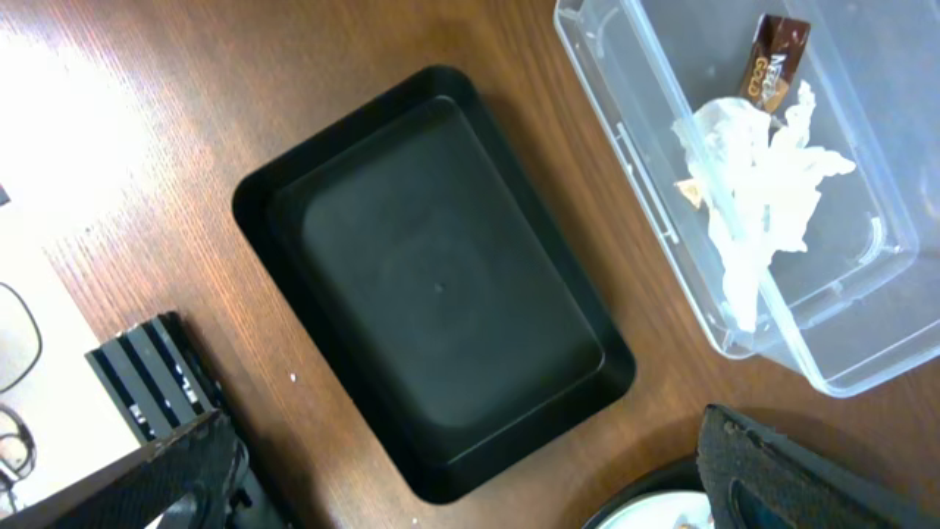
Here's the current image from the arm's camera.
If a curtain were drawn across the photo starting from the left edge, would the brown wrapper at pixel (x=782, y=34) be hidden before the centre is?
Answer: No.
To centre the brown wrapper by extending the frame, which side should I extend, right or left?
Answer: Right.
